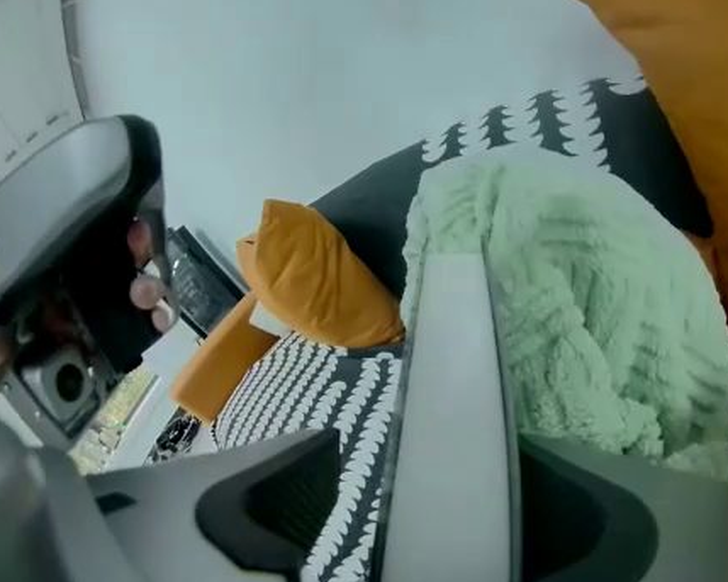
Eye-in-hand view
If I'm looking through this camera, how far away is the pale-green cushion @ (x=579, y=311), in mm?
99 millimeters
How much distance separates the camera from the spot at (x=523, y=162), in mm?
161 millimeters
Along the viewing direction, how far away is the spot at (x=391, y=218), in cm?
46.4 centimeters
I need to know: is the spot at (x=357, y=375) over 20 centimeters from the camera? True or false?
true
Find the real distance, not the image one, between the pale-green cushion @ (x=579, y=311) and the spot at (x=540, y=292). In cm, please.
2.3 centimeters
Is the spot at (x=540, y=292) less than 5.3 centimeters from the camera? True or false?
false
